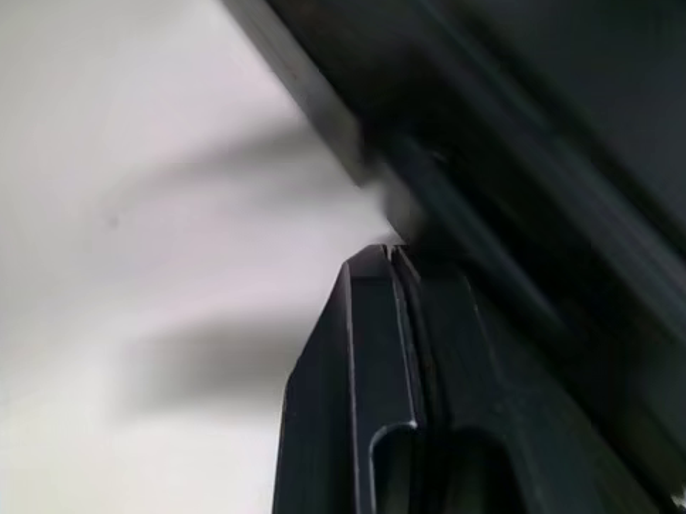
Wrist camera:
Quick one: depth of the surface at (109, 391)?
10.7 cm

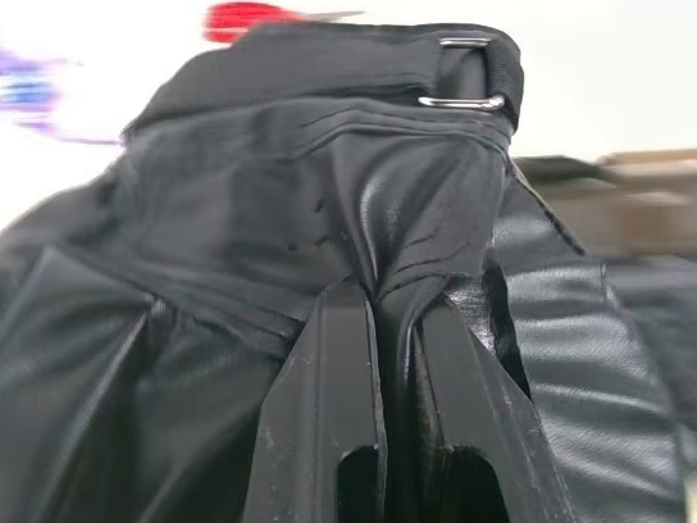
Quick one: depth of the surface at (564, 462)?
9.2 cm

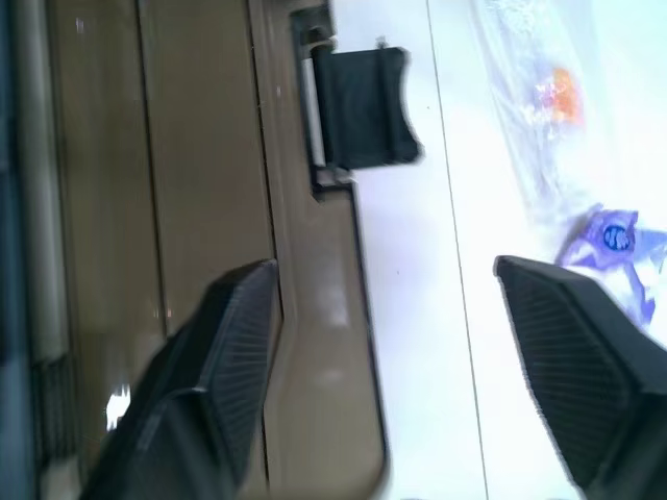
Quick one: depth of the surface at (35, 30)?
12.3 cm

